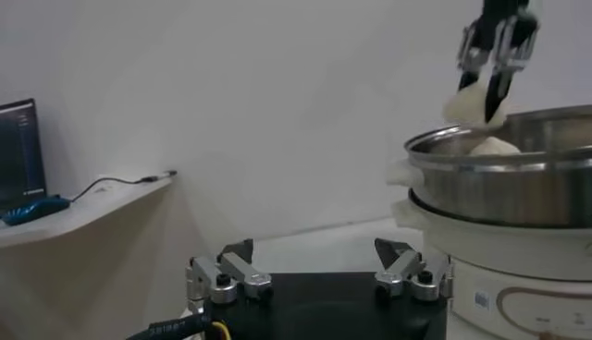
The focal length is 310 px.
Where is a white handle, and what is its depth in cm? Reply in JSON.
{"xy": [403, 175], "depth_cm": 38.6}
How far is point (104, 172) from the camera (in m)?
0.787
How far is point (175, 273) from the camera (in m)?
0.832
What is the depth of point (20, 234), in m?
0.453
